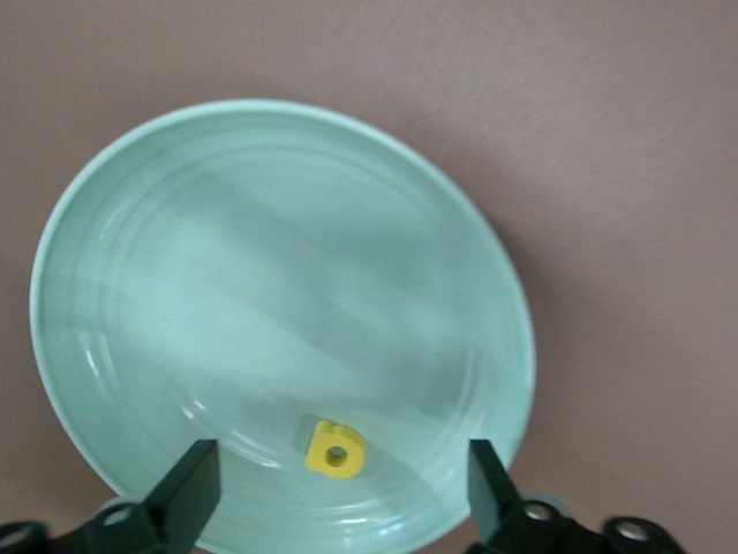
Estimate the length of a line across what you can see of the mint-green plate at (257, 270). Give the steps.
Real size ≈ 19.1 cm
Opposite edges: (32, 327), (531, 327)
Apparent size = 531 - 32 = 499 px
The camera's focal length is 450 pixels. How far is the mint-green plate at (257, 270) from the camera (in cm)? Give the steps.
Distance = focal length · real size / apparent size = 450 · 19.1 / 499 = 17.2 cm
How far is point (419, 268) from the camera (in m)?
0.174
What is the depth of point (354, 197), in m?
0.169
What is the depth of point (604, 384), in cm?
18.5
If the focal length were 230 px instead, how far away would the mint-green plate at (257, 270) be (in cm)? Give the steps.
Distance = focal length · real size / apparent size = 230 · 19.1 / 499 = 8.8 cm
